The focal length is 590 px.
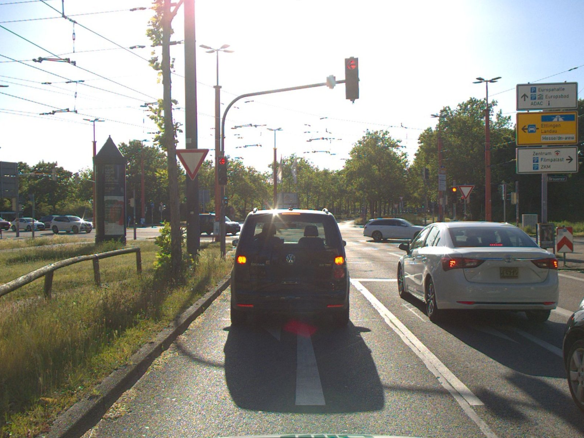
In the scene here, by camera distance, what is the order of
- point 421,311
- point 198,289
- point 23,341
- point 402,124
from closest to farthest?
1. point 23,341
2. point 421,311
3. point 198,289
4. point 402,124

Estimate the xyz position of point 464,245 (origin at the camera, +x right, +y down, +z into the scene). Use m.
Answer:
(2.52, 0.37, 8.61)

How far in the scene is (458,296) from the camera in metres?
8.27

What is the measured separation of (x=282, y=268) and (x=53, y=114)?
1699 cm

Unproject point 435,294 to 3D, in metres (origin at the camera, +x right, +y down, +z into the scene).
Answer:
(2.21, 1.10, 9.06)

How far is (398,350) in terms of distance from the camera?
22.8 ft

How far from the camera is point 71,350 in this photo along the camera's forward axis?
559 centimetres

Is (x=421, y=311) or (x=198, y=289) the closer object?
(x=421, y=311)

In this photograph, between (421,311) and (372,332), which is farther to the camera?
(421,311)

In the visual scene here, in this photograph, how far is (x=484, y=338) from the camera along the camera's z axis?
7.65 metres

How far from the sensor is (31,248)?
26.3 metres

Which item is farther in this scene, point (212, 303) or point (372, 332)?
point (212, 303)

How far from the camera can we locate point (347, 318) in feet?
27.4

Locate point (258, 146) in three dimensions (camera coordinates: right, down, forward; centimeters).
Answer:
(-186, -381, 3262)

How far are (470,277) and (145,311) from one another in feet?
15.0

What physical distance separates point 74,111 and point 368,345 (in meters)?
17.9

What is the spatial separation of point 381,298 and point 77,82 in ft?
50.7

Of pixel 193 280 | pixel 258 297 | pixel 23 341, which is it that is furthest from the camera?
pixel 193 280

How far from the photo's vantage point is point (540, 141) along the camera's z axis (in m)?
22.3

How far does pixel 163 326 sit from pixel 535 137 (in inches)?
742

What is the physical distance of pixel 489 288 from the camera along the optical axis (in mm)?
8093

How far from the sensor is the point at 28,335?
5.63 meters

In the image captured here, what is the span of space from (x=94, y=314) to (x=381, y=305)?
16.3ft
